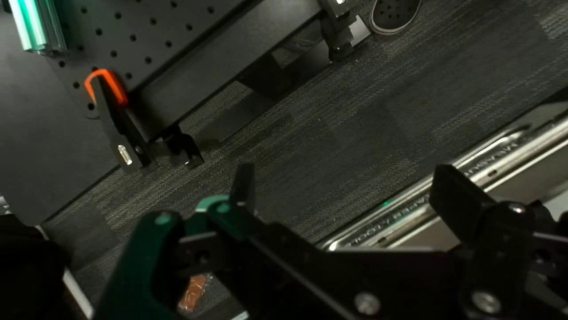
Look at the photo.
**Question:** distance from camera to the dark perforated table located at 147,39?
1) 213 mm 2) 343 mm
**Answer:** 2) 343 mm

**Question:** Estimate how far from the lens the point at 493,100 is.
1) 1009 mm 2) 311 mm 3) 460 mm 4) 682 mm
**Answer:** 1) 1009 mm

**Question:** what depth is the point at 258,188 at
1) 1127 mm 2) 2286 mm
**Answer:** 1) 1127 mm

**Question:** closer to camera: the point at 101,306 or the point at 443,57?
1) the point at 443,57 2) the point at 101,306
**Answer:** 2) the point at 101,306

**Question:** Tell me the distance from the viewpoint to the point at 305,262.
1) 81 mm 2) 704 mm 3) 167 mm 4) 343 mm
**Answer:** 1) 81 mm

